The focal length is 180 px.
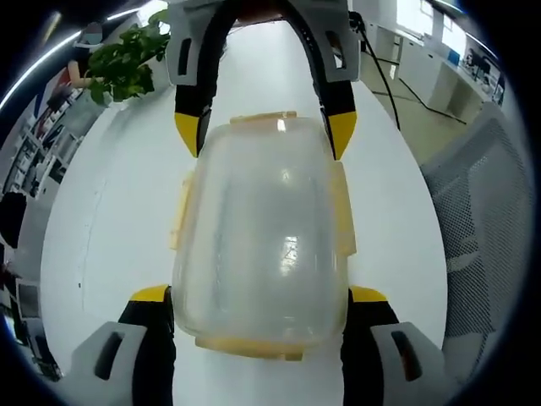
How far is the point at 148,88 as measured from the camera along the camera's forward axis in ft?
1.14

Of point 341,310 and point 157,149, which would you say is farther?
point 157,149

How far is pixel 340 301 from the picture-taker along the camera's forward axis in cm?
8.8

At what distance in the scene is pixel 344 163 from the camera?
0.20 m

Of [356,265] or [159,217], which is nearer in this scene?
[356,265]

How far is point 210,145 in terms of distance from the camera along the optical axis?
0.488 feet

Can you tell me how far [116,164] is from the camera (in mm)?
291

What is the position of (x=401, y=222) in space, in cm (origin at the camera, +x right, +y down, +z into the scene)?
(14.8, 1.8, 15.5)

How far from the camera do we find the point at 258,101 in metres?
0.28

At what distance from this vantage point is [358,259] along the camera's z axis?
150mm

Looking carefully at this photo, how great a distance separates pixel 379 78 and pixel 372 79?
0.17 m

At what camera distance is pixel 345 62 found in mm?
75

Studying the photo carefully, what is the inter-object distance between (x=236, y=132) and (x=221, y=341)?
0.16m

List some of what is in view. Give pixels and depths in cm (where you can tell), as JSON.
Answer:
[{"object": "mesh chair", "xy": [473, 237]}, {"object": "clear container", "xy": [262, 241]}, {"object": "black cable", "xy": [383, 77]}, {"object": "yellow latches", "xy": [342, 211]}, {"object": "potted plant", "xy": [122, 63]}, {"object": "white counter", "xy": [118, 220], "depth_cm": 22.0}]

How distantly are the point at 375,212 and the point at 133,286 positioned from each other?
308 mm

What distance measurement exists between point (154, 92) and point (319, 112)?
564 mm

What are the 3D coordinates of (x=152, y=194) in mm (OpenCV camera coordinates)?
(-169, -16, 226)

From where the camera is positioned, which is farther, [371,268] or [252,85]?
[252,85]
